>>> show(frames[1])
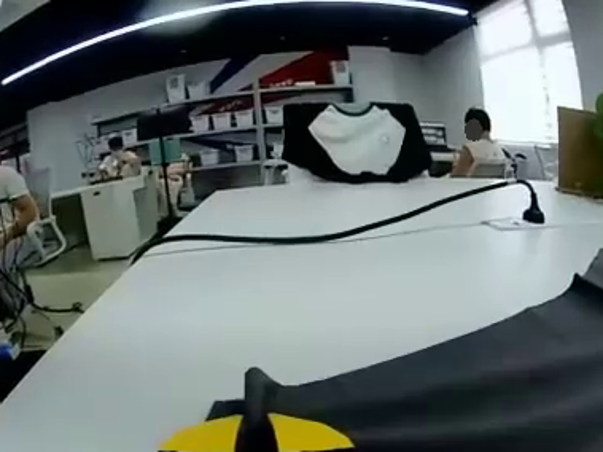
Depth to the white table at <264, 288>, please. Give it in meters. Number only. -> 0.244
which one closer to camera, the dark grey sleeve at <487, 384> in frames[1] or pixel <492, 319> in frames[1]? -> dark grey sleeve at <487, 384> in frames[1]
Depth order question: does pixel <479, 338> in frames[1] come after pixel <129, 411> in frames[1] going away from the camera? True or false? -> true
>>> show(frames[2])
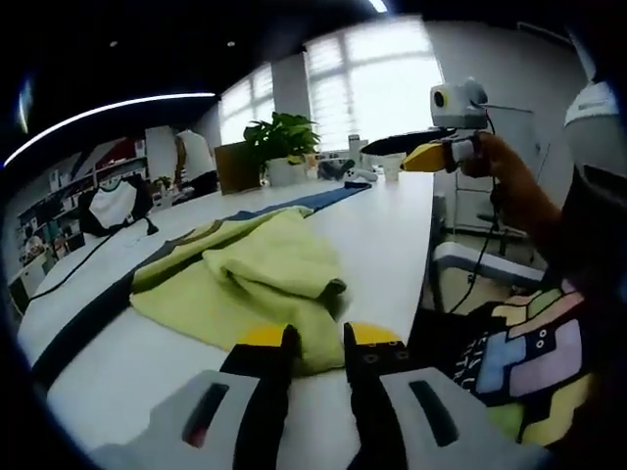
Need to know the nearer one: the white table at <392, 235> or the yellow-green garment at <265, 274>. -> yellow-green garment
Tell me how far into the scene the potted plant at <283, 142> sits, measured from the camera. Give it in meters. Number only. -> 0.855
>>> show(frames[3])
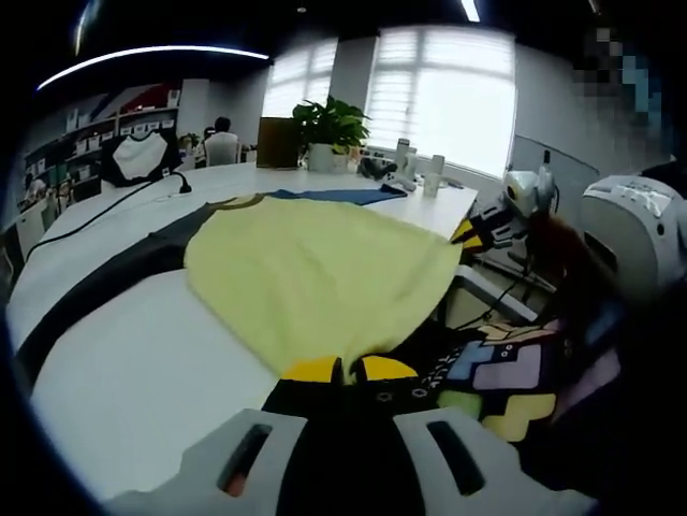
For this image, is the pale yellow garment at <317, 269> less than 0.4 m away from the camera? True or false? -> true
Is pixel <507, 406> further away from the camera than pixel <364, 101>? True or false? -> false
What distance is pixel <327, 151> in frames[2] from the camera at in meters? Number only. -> 2.581
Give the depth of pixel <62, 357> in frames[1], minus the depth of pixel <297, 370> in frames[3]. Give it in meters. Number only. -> 0.064
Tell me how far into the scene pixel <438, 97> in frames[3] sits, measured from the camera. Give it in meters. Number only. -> 1.863
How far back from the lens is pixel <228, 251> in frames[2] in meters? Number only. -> 0.249
